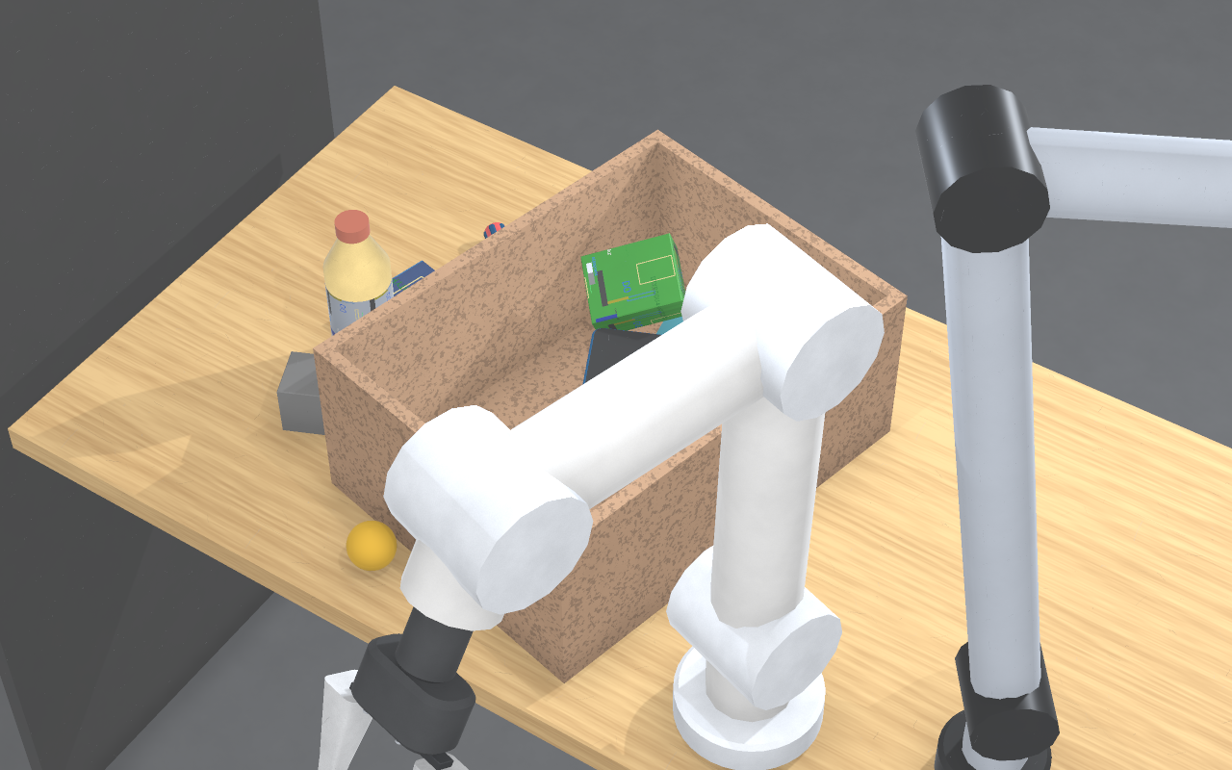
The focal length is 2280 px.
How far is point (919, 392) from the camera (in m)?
2.08
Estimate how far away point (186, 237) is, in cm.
235.2
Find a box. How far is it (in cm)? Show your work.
Location: (634, 284)
Edges: (587, 297), (681, 273)
Size in pixels = √((681 − 587)² + (297 − 273)²) = 97 px
Actual size ≈ 8.6 cm
Distance from the camera = focal length × actual size / size in pixels = 2280 × 8.6 / 97 = 202.1 cm
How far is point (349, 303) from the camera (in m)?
2.02
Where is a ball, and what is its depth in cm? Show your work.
Location: (371, 545)
Edges: (346, 545), (396, 545)
Size in pixels = 396 − 346 = 50 px
Actual size ≈ 4.1 cm
Distance from the camera = focal length × actual size / size in pixels = 2280 × 4.1 / 50 = 187.0 cm
